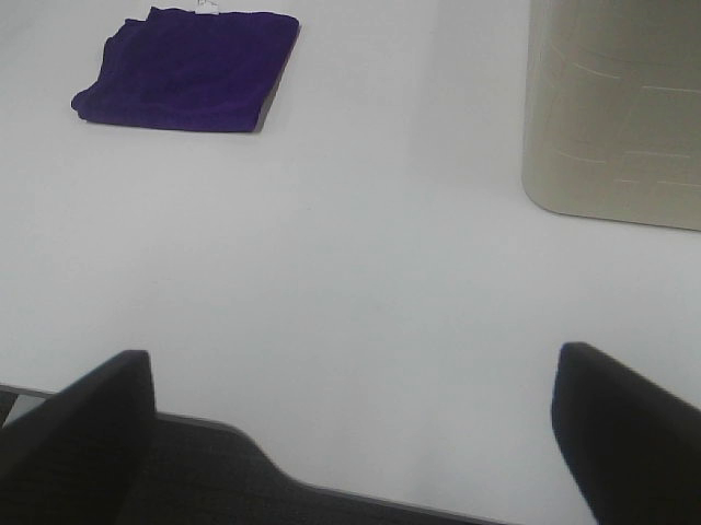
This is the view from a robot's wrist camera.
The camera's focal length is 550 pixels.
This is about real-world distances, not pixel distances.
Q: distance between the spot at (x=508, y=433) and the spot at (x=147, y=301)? 26.0cm
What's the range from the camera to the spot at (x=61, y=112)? 51.4cm
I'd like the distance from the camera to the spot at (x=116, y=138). 49.0cm
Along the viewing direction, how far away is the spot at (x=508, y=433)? 32.7cm
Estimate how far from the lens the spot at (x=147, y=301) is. 39.6cm
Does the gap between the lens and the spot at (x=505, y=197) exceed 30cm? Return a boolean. true
